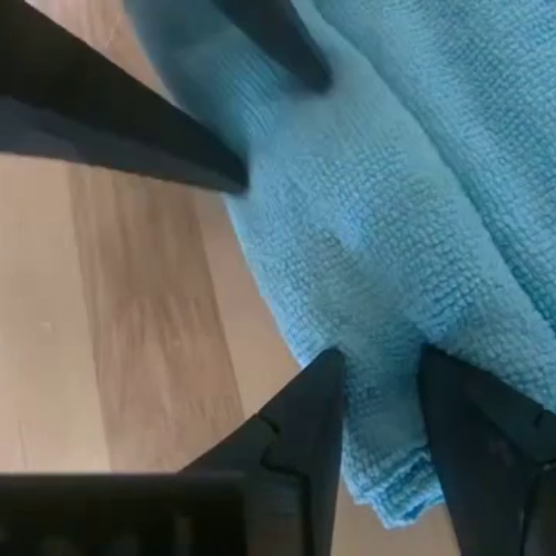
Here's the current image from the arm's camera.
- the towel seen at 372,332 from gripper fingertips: 0.3 inches
